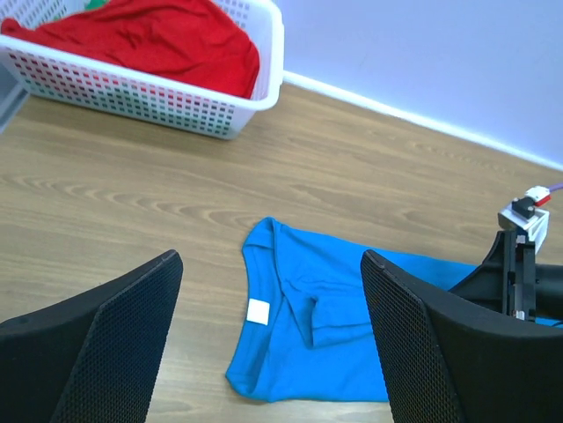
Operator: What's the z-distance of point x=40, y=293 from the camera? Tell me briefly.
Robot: Along the camera's viewing axis, point x=40, y=293 is 33.0 centimetres out.
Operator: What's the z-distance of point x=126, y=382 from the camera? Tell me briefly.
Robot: Along the camera's viewing axis, point x=126, y=382 is 9.9 centimetres out.
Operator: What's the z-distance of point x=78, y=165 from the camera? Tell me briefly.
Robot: Along the camera's viewing axis, point x=78, y=165 is 41.3 centimetres out.
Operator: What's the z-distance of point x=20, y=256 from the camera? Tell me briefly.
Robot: Along the camera's viewing axis, point x=20, y=256 is 34.1 centimetres out.
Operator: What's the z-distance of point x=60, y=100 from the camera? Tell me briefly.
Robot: Along the camera's viewing axis, point x=60, y=100 is 43.9 centimetres out.
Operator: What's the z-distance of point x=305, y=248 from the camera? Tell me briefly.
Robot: Along the camera's viewing axis, point x=305, y=248 is 44.2 centimetres out.
